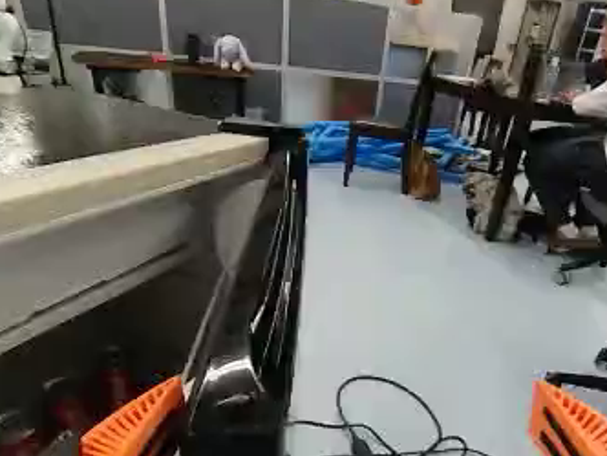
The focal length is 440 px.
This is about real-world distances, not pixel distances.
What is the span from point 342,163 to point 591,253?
2.094 metres

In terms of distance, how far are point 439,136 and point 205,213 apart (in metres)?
3.570

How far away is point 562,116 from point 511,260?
29.41 inches

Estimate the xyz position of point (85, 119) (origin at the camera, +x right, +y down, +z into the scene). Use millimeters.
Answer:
(-243, -117, 553)

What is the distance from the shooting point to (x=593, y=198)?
206.3 cm

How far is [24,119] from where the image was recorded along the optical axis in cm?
52.3

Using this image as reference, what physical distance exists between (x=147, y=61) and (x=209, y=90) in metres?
0.478

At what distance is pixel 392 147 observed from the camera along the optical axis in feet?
11.889

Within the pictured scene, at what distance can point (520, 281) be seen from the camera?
79.60 inches

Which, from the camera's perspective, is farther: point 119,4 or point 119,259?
point 119,4

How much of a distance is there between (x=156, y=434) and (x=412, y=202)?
3019 mm

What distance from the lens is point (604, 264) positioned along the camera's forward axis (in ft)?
6.910

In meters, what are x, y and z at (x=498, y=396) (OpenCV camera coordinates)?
(0.618, 0.531, 1.267)

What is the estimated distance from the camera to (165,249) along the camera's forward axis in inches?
22.47

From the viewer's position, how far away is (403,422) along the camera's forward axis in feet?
3.808

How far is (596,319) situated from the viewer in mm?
1730

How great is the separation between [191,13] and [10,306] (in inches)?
132.27

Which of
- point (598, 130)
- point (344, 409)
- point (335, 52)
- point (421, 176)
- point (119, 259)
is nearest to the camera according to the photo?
point (119, 259)

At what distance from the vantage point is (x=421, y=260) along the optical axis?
217.5 cm

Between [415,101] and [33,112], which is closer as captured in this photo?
[33,112]

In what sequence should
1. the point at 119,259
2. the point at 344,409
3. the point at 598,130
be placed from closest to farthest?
the point at 119,259 < the point at 344,409 < the point at 598,130

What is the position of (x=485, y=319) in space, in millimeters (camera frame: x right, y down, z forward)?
(749, 372, 1694)

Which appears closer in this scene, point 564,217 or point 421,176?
point 564,217
